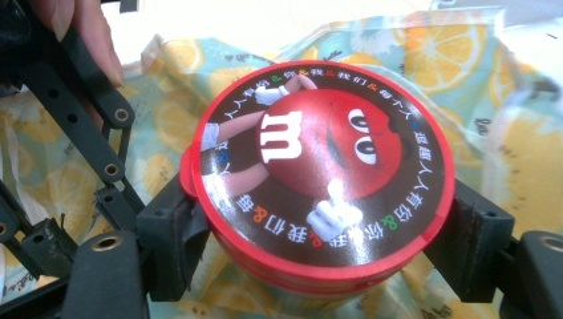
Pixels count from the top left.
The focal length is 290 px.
Prompt: How much greater is the camera distance to the lemon-print bag located at (x=458, y=65) than to the candy tin located at (x=321, y=173)?
Response: 7.0 centimetres.

Prompt: Is the point at (x=152, y=144) less than 30 centimetres out from the lens? (yes/no)
Response: Yes.

Prompt: In this picture, how far from the camera is the point at (x=203, y=177)?
Response: 6.2 centimetres.

Prompt: the depth at the point at (x=133, y=130)?
Response: 17.1 centimetres.

Prompt: Estimate how far the lemon-print bag located at (x=458, y=65) lies from the candy tin located at (x=321, y=173) in the physical scene.
Response: 11.1 centimetres.

Prompt: Please report the distance between the lens and the point at (x=389, y=72).
Response: 15.9 centimetres.

Prompt: The point at (x=190, y=181) is how far from the camera?
Response: 7.1 centimetres.

Prompt: What distance separates the point at (x=519, y=32) from the camera?
Response: 27.5 centimetres.

